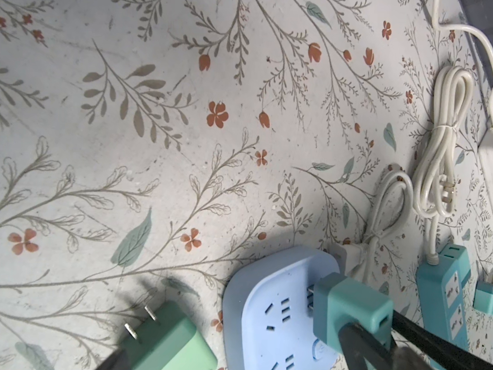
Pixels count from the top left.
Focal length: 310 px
Horizontal side of the fingertips where the teal plug located at <351, 310> appears: right
Horizontal side of the hub located at <274, 333> where the fingertips appear: left
